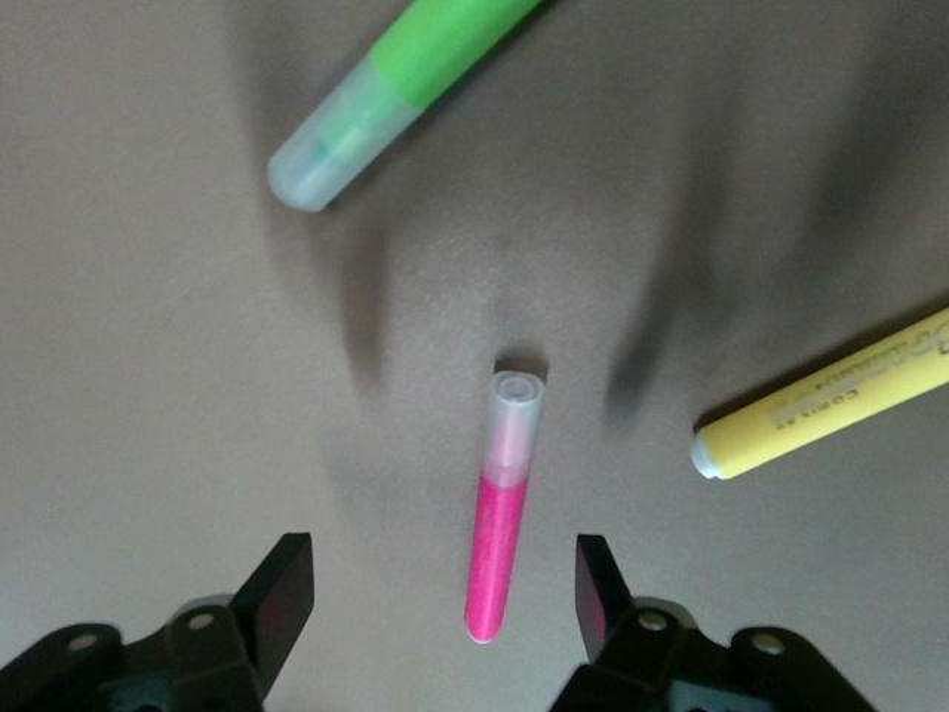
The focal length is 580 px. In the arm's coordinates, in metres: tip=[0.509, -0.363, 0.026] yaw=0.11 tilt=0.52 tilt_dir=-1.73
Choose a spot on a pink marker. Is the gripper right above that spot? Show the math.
Pink marker: pixel (515, 401)
Spot straight below the gripper: (465, 477)
Offset right in the picture: about 0.017 m
Offset up in the picture: about 0.045 m
Picture right, in the arm's axes = (cos(yaw), sin(yaw)) = (cos(0.11), sin(0.11)) = (0.994, 0.110)
Picture up, in the arm's axes = (-sin(yaw), cos(yaw)) = (-0.110, 0.994)
Move = offset right * picture right + offset up * picture up = 0.017 * (0.994, 0.110) + 0.045 * (-0.110, 0.994) = (0.012, 0.047) m
Goal = tip + move = (0.509, -0.363) + (0.012, 0.047) = (0.521, -0.316) m
Length of the move = sqrt(0.012^2 + 0.047^2) = 0.049 m
Lined up (within 0.02 m)? 0.049 >= 0.02, so no
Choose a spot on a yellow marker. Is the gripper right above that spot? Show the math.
Yellow marker: pixel (905, 364)
Spot straight below the gripper: (465, 477)
Offset right in the picture: about 0.112 m
Offset up in the picture: about 0.065 m
Picture right, in the arm's axes = (cos(yaw), sin(yaw)) = (cos(0.11), sin(0.11)) = (0.994, 0.110)
Picture up, in the arm's axes = (-sin(yaw), cos(yaw)) = (-0.110, 0.994)
Move = offset right * picture right + offset up * picture up = 0.112 * (0.994, 0.110) + 0.065 * (-0.110, 0.994) = (0.104, 0.077) m
Goal = tip + move = (0.509, -0.363) + (0.104, 0.077) = (0.613, -0.286) m
Length of the move = sqrt(0.104^2 + 0.077^2) = 0.129 m
Lined up (within 0.02 m)? 0.129 >= 0.02, so no
